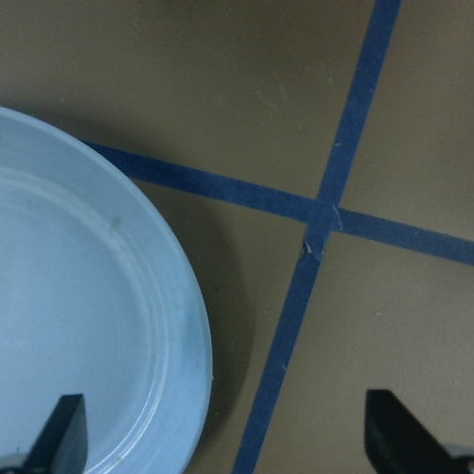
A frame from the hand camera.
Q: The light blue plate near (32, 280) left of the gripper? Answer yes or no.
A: yes
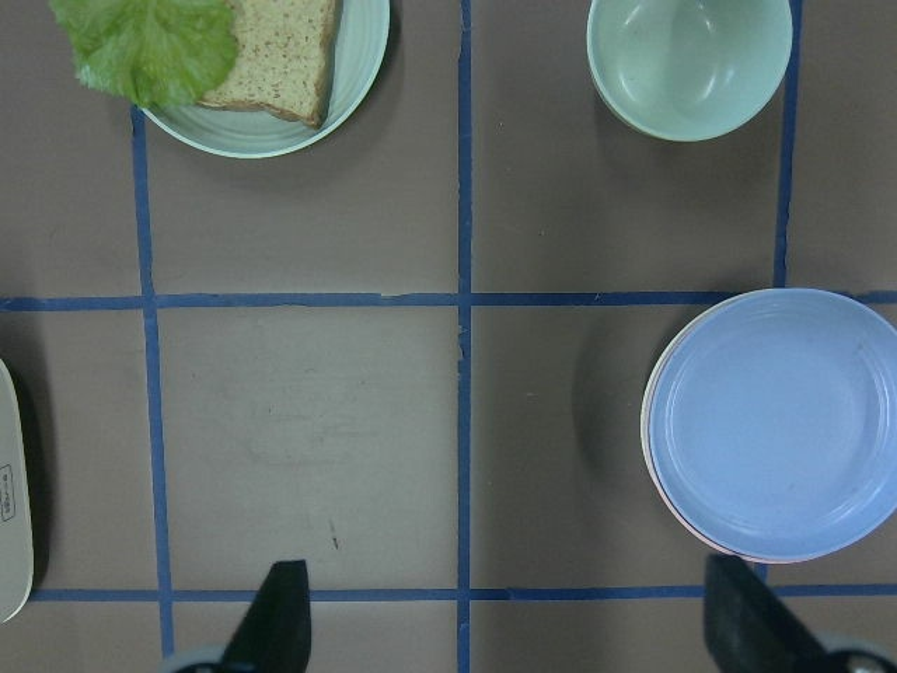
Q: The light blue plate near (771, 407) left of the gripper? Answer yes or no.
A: no
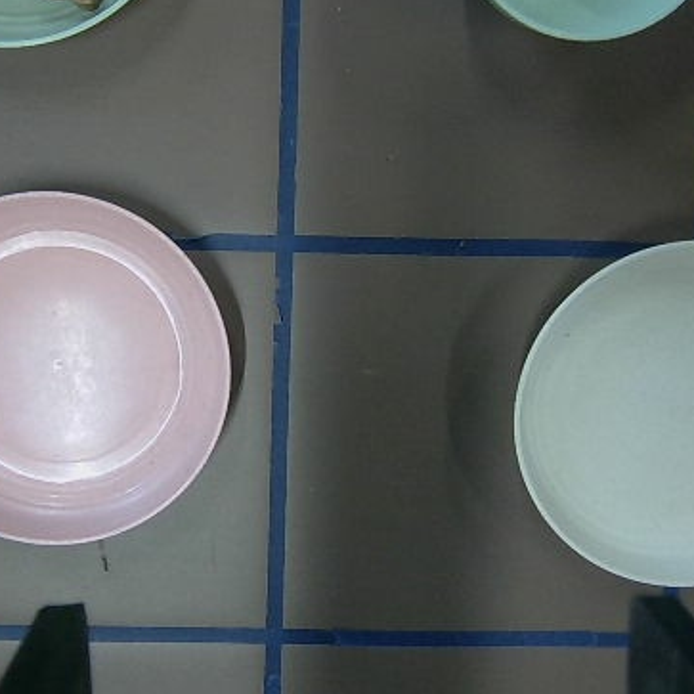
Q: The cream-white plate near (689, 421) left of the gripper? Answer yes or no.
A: no
